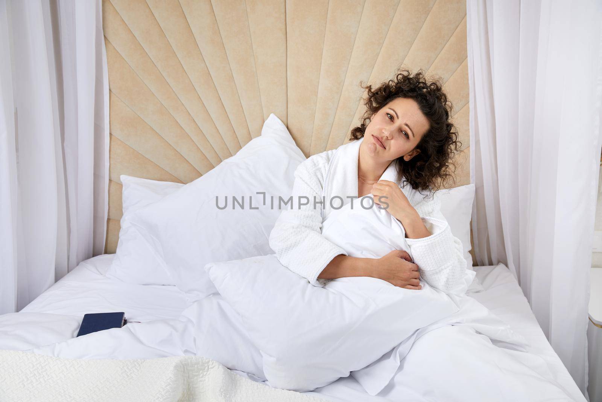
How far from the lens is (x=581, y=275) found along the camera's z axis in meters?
1.13

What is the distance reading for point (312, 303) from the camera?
96cm

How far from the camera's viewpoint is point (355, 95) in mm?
1615

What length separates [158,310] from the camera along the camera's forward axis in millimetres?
1308

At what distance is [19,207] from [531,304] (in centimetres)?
180

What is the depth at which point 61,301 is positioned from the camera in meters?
1.31

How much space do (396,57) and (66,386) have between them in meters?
1.49

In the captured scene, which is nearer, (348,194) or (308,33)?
(348,194)

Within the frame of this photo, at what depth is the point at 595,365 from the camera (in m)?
1.25

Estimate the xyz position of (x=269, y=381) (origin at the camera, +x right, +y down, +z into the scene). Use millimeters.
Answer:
(-76, 432, 928)

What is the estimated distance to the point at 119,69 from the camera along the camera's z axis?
162 cm

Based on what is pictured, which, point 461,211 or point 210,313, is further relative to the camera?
point 461,211

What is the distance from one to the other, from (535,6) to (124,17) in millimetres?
1507

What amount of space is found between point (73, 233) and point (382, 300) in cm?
128

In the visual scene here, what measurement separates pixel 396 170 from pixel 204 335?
79 centimetres

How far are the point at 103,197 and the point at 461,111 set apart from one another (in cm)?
155

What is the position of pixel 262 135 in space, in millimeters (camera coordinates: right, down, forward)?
(-163, -275, 1638)

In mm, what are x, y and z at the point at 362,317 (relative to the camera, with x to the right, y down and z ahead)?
(148, 282, 939)

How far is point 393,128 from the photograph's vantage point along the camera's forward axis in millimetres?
1190

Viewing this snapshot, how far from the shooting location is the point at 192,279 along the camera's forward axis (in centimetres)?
136

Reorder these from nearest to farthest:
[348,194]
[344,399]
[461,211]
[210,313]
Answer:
[344,399]
[210,313]
[348,194]
[461,211]

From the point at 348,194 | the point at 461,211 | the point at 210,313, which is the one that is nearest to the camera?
the point at 210,313

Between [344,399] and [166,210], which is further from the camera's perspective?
[166,210]
